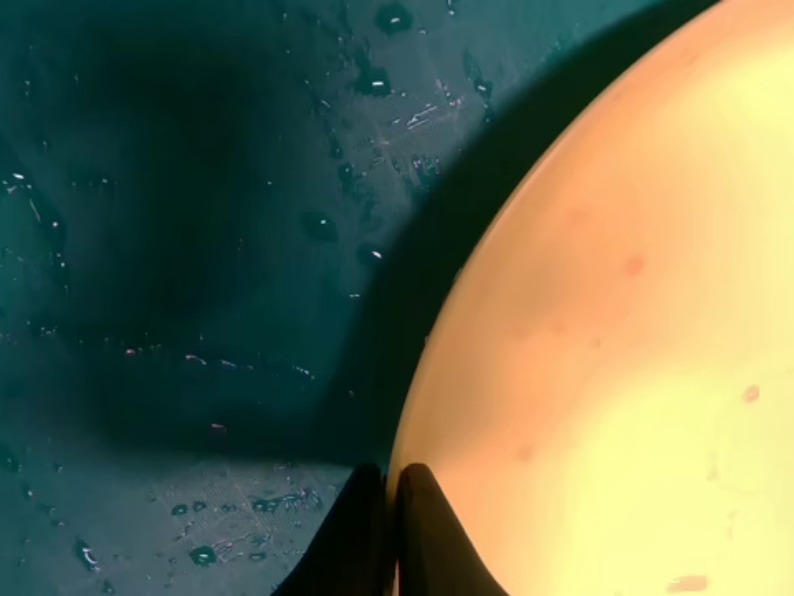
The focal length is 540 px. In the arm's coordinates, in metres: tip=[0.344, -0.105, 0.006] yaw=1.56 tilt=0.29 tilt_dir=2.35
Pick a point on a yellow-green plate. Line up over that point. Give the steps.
Yellow-green plate: pixel (687, 298)
Where the gripper would land: (377, 463)
Offset right in the picture ≈ 0.071 m
Offset up in the picture ≈ 0.028 m
Picture right, in the arm's axes = (cos(yaw), sin(yaw)) = (cos(1.56), sin(1.56)) = (0.011, 1.000)
Picture up, in the arm's axes = (-sin(yaw), cos(yaw)) = (-1.000, 0.011)
Move = offset right × picture right + offset up × picture up = 0.071 × (0.011, 1.000) + 0.028 × (-1.000, 0.011) = (-0.027, 0.071) m
New position = tip + move = (0.344, -0.105) + (-0.027, 0.071) = (0.317, -0.034) m
Length of the move = √((-0.027)² + 0.071²) = 0.076 m
Lined up before moving (within 0.02 m)? 0.076 ≥ 0.02, so no
